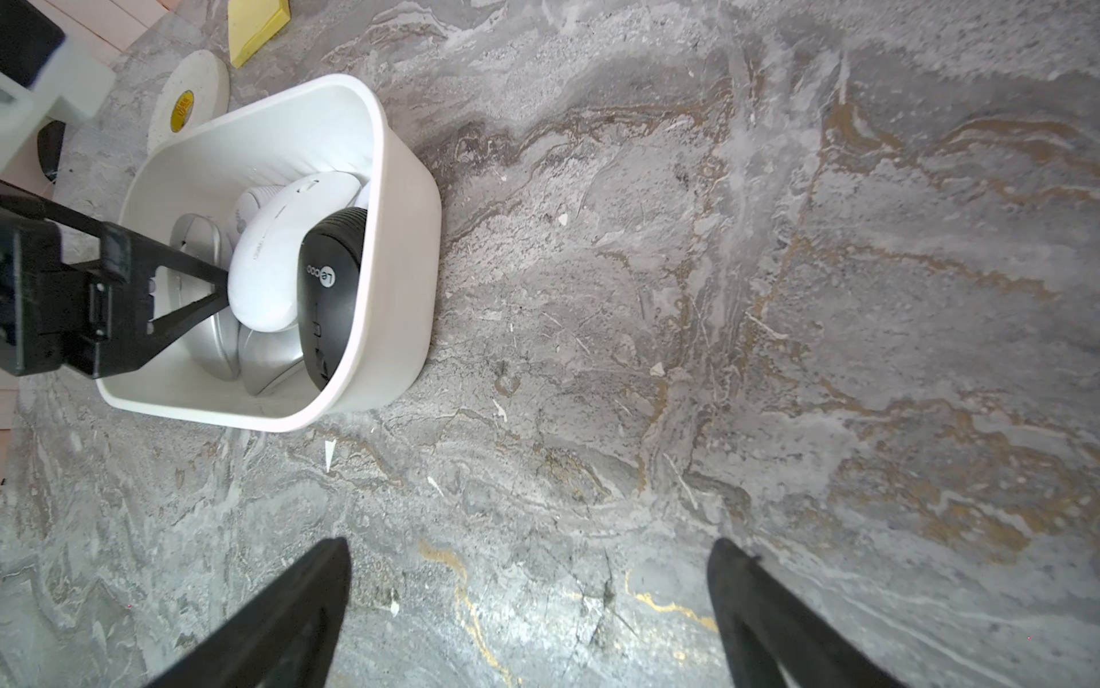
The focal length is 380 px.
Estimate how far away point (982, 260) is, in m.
0.135
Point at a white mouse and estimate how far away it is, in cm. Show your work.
Position in the image: (265, 256)
Edges: (245, 326), (320, 172)
Apparent span = √((320 − 245)² + (326 − 172)²) = 171 px
Physical span ≈ 10.1 cm
Depth = focal length × physical span ÷ apparent span = 380 × 10.1 ÷ 171 = 22.4 cm
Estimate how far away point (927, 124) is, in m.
0.146
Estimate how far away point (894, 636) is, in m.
0.130
